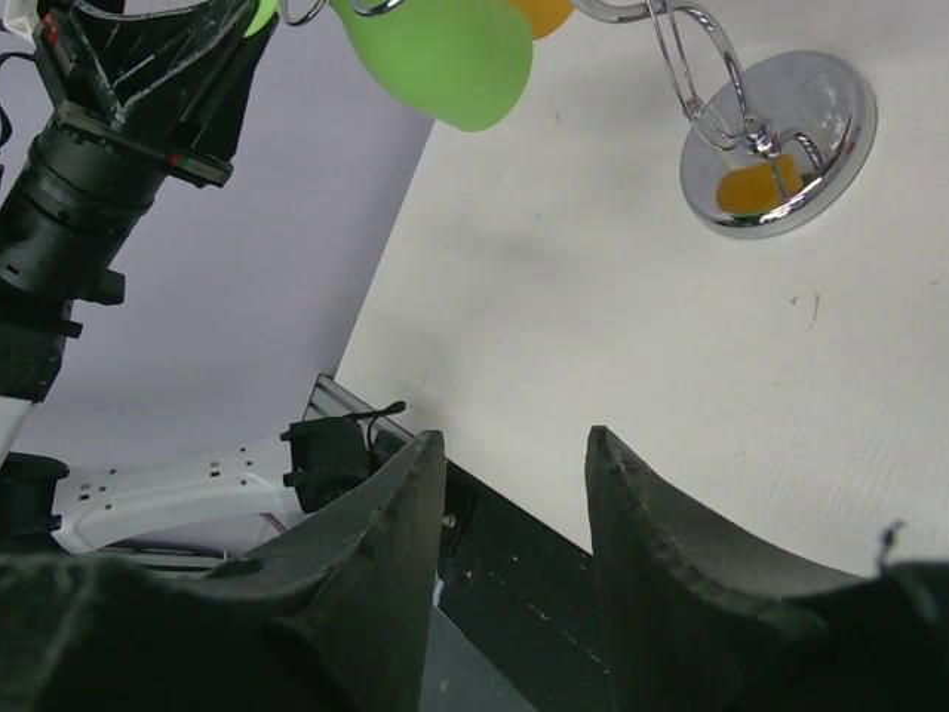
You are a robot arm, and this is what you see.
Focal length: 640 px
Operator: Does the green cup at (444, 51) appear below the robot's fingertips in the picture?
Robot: no
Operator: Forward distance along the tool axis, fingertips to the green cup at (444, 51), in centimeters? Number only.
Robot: 27
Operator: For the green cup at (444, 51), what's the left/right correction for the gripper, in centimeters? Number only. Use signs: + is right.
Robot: -4
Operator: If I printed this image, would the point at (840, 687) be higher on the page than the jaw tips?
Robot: no
